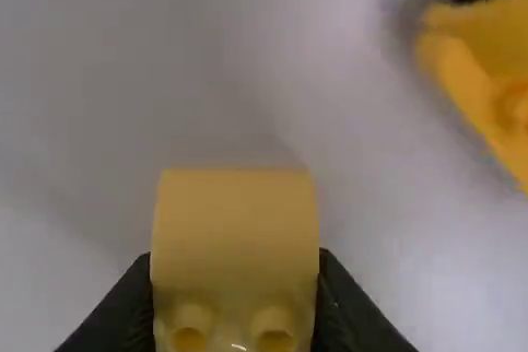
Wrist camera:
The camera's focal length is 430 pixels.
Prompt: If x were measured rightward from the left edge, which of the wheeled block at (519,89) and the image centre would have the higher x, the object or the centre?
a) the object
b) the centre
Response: a

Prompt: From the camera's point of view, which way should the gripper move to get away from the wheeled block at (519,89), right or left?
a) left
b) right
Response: a

